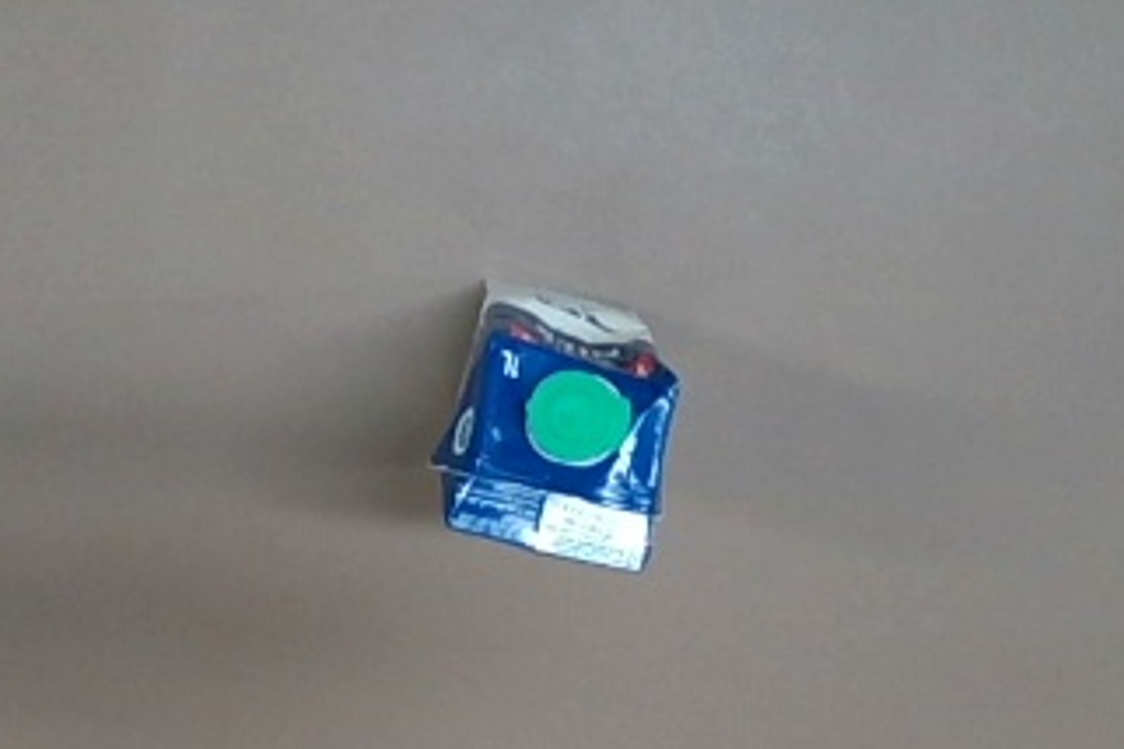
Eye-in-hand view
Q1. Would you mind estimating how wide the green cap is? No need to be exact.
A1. 0.04 meters.

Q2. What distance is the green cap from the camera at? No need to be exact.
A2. 0.47 meters.

